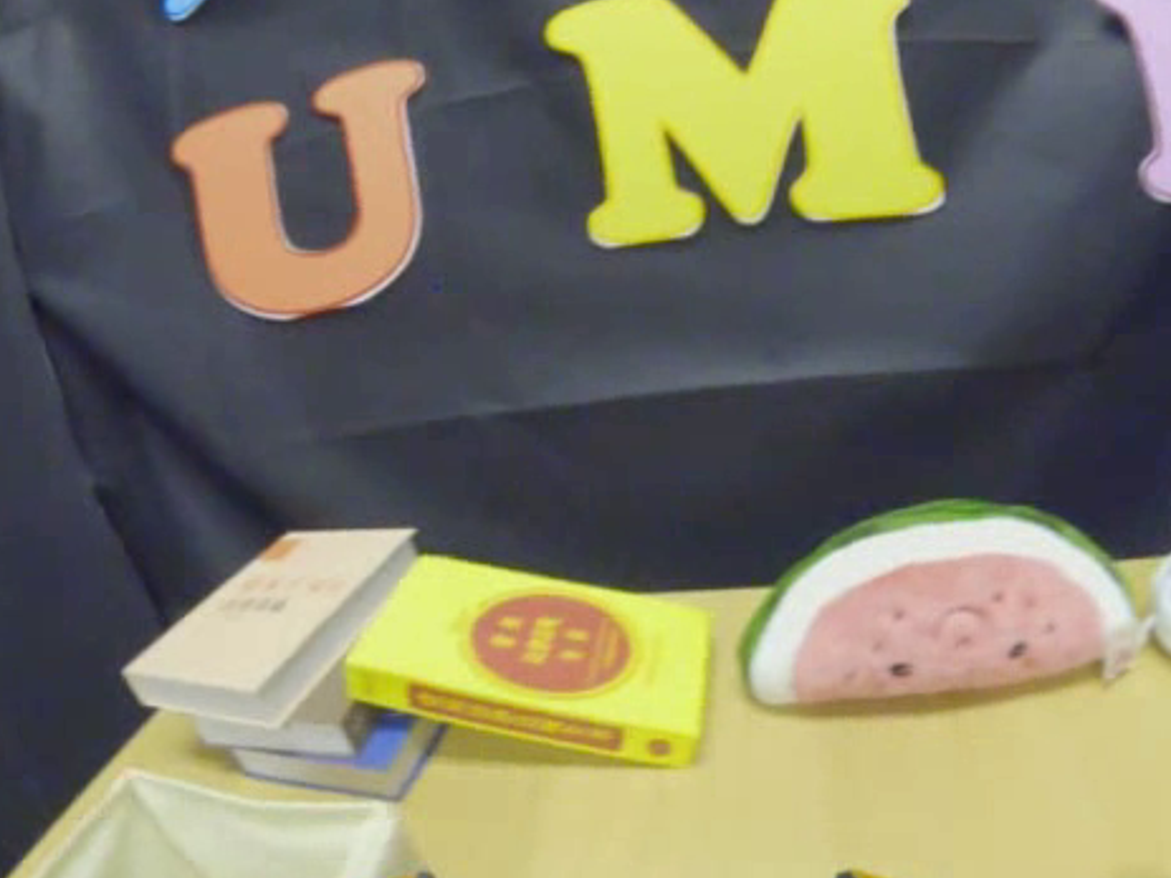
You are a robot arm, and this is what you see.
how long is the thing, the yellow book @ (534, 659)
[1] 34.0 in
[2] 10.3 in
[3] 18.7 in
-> 2
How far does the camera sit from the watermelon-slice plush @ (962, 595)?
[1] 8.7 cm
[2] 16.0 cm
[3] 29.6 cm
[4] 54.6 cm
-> 4
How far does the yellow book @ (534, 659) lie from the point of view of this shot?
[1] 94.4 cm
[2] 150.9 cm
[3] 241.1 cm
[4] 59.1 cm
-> 4
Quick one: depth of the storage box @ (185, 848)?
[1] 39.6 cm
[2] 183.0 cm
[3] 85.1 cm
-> 1
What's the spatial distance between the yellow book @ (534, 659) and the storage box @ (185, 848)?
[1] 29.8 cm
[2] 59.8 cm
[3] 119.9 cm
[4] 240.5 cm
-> 1
